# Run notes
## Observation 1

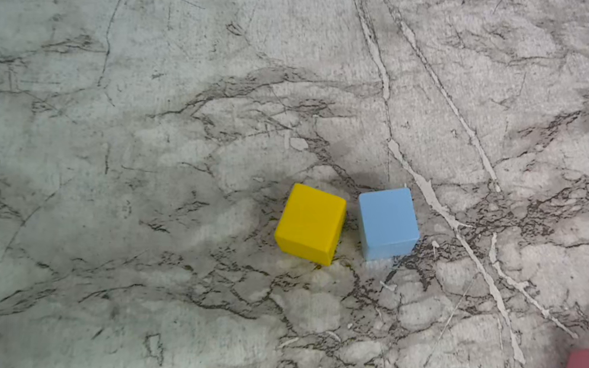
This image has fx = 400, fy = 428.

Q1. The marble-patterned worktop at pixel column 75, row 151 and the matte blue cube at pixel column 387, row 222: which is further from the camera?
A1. That's the marble-patterned worktop.

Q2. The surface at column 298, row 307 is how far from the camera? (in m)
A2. It's about 0.223 metres away.

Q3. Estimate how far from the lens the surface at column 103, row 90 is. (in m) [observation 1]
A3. It's 0.280 metres away.

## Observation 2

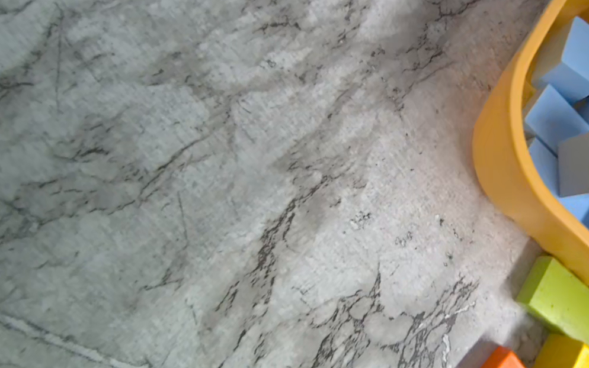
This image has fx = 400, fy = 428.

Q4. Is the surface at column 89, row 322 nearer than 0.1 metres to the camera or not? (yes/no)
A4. No

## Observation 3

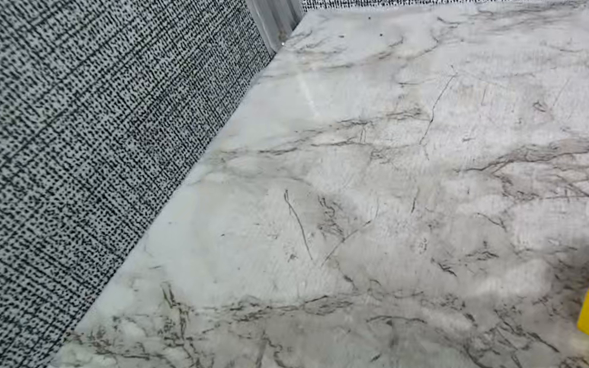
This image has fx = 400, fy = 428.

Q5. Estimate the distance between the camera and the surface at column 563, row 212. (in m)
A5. 0.183 metres.

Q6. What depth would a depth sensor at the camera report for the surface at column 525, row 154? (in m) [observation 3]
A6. It's about 0.215 metres away.

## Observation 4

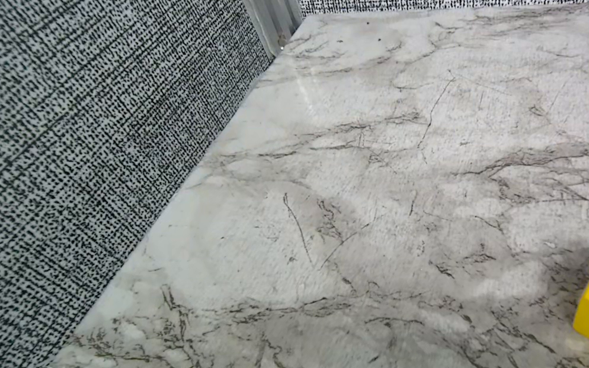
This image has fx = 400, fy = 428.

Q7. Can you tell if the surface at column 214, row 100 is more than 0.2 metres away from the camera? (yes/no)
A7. Yes

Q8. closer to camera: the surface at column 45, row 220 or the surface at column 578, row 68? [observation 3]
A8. The surface at column 578, row 68 is nearer the lens.

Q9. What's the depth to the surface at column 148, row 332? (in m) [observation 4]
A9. It's roughly 0.242 metres from the lens.

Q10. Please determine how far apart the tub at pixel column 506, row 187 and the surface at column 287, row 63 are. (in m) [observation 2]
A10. 0.121 metres

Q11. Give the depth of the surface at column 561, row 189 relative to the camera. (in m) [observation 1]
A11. Looks like 0.234 metres.

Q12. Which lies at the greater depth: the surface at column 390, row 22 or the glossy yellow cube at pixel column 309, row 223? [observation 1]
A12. The more distant is the surface at column 390, row 22.

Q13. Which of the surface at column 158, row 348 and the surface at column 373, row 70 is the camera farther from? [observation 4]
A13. The surface at column 373, row 70, it's more distant.

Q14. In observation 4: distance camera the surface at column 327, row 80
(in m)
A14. Looks like 0.349 metres.

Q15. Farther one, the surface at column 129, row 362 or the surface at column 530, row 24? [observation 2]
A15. The surface at column 530, row 24 is further.

